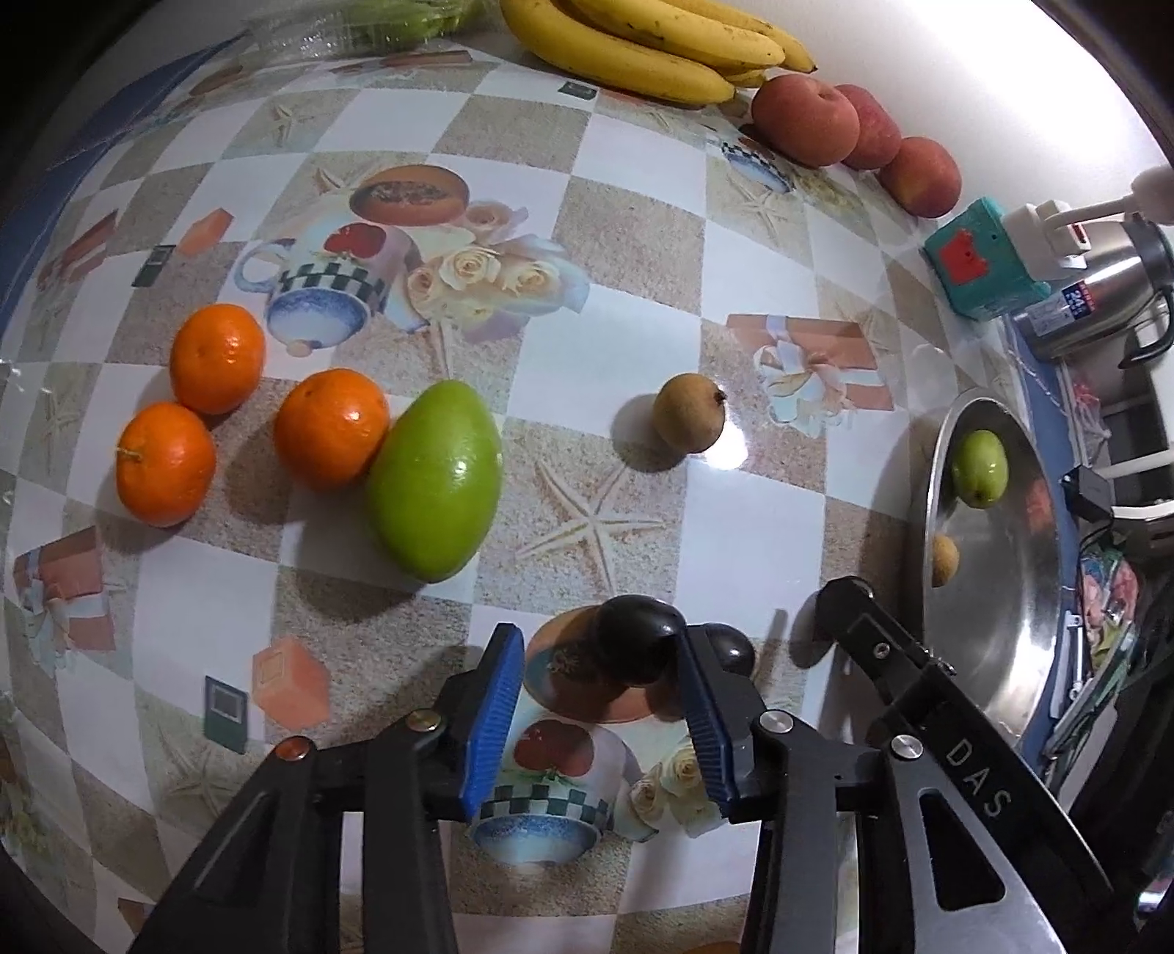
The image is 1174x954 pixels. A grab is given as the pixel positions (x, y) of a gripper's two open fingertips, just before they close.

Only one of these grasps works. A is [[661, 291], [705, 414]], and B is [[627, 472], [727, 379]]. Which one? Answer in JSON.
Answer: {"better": "B", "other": "finger_hits_object"}

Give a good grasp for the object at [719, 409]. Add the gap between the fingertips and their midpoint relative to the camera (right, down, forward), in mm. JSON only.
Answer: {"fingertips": [[638, 365], [718, 478]], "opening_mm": 48, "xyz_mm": [29, -33, 151]}

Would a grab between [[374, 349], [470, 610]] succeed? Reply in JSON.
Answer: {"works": true}

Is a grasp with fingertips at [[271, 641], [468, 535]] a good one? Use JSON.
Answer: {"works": false, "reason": "finger_hits_object"}

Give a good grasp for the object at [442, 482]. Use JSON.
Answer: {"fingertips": [[335, 548], [476, 364]]}

